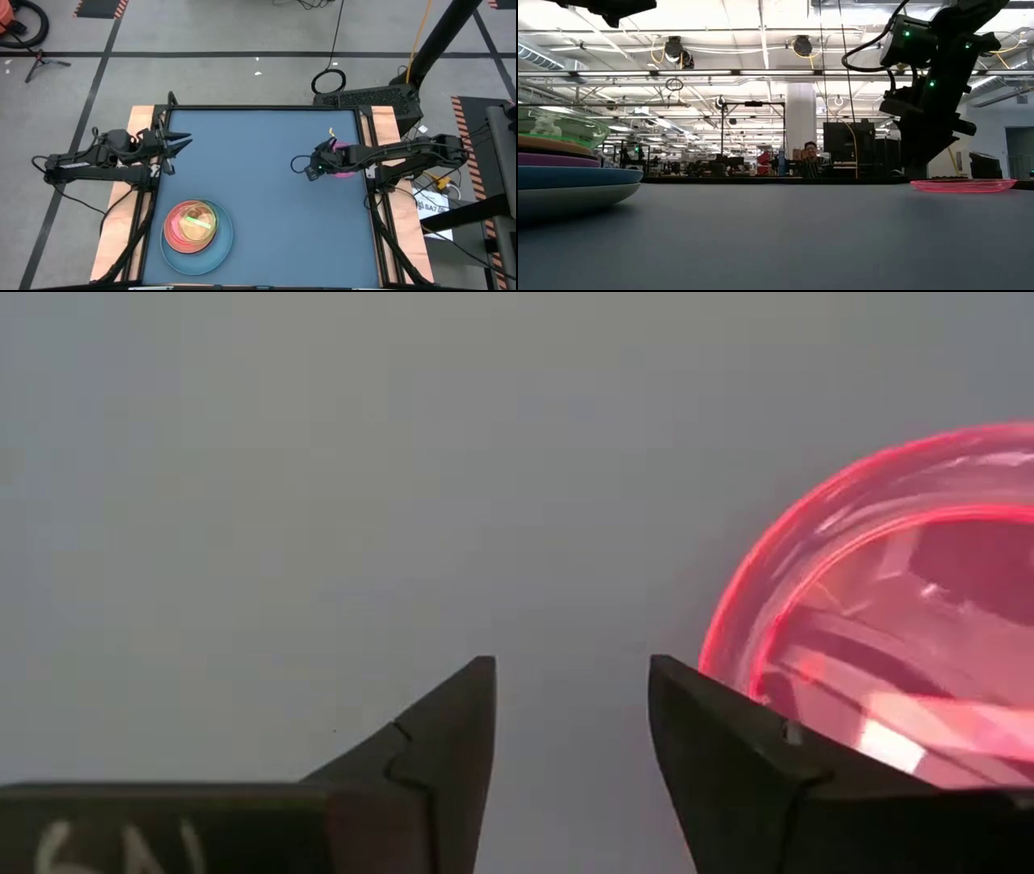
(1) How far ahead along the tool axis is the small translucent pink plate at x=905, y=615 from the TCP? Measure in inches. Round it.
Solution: 1 inch
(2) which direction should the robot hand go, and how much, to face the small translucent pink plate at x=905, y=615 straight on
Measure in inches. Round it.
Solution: right 3 inches, up 0 inches
